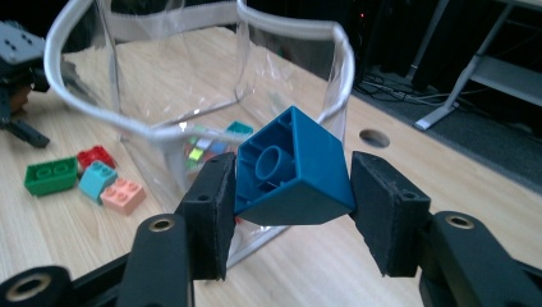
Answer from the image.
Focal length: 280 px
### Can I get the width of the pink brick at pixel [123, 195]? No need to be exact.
about 35 mm

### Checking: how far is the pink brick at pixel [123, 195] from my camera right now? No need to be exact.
about 298 mm

